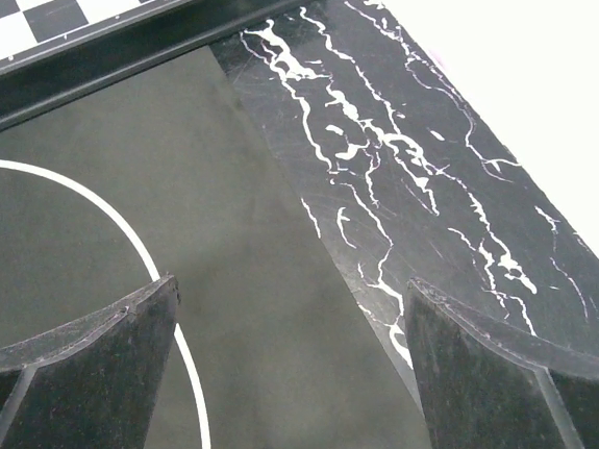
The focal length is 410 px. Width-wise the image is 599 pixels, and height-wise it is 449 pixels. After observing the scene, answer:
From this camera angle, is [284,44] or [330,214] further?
[284,44]

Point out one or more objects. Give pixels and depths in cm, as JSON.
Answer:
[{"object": "marbled tabletop", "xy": [448, 156], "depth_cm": 27.3}, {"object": "chessboard", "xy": [61, 13], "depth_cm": 27.1}]

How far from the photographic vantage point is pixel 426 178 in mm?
265

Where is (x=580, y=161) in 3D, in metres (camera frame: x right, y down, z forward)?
(0.178, -0.039, 0.260)

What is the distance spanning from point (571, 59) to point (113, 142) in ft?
1.035

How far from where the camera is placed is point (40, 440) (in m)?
0.068

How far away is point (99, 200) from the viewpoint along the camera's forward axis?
0.253 meters

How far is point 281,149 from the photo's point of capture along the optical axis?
272mm

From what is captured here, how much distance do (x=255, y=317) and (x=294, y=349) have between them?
0.027 m

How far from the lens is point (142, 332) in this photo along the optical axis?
11.4 cm

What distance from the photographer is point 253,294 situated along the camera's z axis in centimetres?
23.0

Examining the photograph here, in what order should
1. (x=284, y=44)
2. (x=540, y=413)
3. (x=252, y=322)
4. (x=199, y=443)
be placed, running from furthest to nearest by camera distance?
(x=284, y=44)
(x=252, y=322)
(x=199, y=443)
(x=540, y=413)

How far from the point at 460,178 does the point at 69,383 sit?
24.8 centimetres

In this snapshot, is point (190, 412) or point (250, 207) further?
point (250, 207)

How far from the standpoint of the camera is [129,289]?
0.751ft

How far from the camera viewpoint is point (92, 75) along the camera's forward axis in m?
0.285

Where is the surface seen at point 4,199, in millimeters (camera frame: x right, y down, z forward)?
(-186, -16, 252)

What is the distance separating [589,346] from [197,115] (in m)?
0.276
